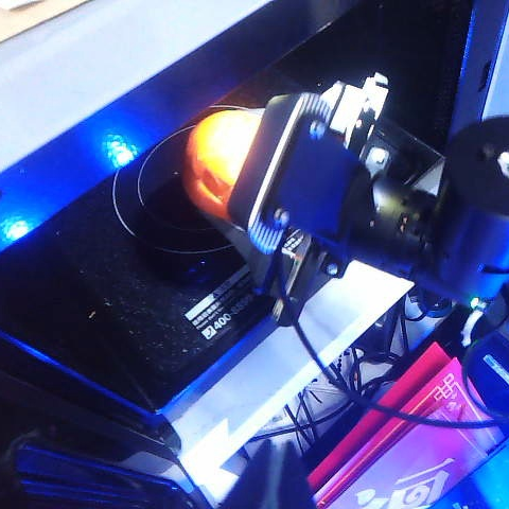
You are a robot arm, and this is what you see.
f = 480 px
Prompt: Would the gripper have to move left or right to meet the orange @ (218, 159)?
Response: left

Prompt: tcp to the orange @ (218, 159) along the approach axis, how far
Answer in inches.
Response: 9.2

